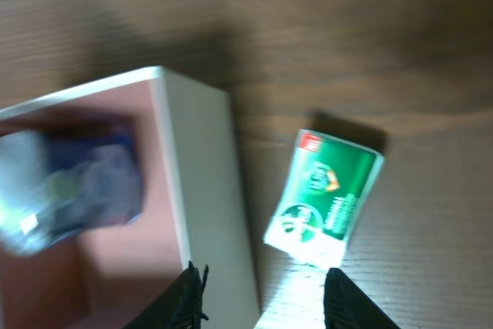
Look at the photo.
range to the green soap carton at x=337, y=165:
8.1 inches.
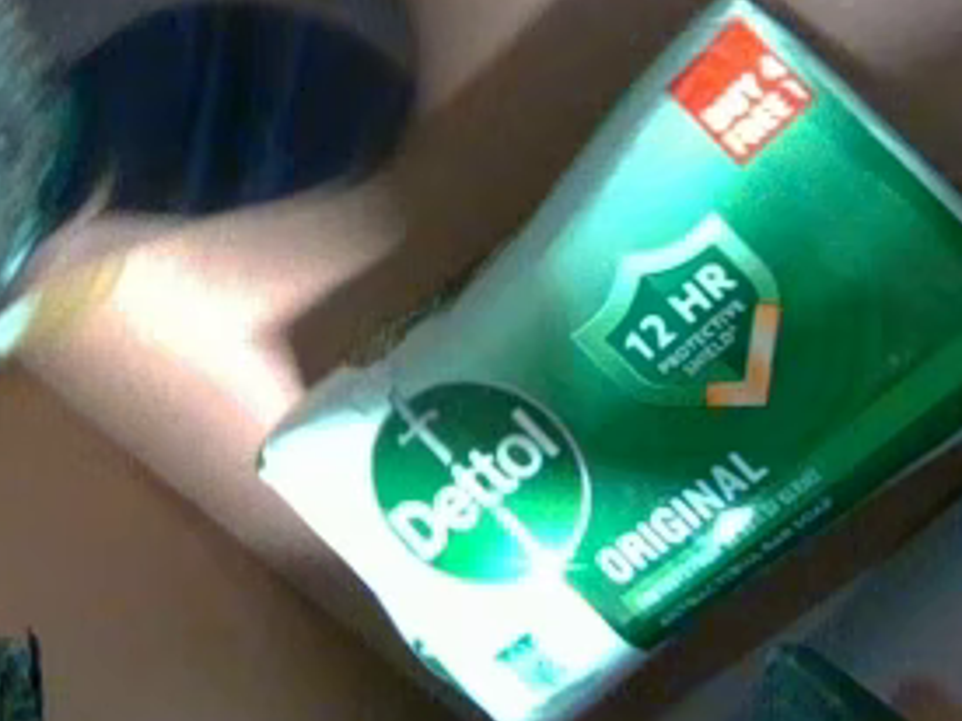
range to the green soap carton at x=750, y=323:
4.8 inches.
